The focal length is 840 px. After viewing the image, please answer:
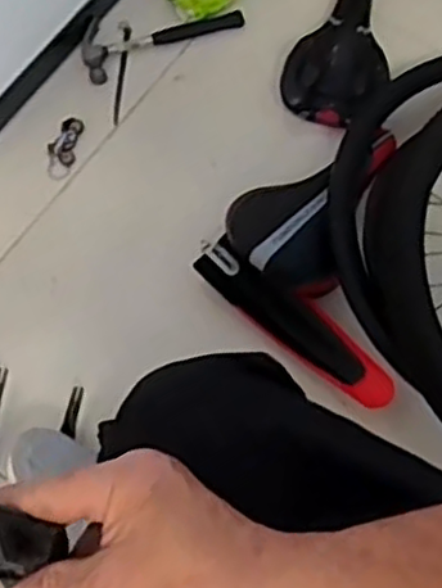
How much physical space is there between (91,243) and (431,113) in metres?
0.466

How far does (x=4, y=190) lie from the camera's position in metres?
1.146

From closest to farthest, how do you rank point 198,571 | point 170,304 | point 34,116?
1. point 198,571
2. point 170,304
3. point 34,116

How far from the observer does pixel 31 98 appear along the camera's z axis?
117.1cm

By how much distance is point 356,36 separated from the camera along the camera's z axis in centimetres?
111.3

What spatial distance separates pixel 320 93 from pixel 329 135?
0.075 metres

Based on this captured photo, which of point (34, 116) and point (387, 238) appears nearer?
point (387, 238)

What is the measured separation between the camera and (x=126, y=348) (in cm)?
103.5

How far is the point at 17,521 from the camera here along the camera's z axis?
384 millimetres

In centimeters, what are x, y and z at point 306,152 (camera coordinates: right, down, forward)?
(10.8, -18.0, 105.8)

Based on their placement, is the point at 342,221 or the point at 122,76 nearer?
the point at 342,221

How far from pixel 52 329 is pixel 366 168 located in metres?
0.441

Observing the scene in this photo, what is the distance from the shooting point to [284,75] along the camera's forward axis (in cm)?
111.6

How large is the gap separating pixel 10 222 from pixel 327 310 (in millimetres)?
434

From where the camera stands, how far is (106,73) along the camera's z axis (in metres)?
1.180

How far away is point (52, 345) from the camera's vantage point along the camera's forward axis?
1068 millimetres

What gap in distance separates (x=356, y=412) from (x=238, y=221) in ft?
0.882

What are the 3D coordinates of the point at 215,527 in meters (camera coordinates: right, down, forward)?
(-0.002, 0.098, 0.356)

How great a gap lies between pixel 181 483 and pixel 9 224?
82.5 centimetres

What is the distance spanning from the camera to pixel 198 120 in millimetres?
1132

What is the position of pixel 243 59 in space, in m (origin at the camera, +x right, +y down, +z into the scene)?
(0.031, -0.321, 1.149)

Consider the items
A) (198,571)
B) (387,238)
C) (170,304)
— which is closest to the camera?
(198,571)

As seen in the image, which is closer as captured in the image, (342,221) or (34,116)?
(342,221)
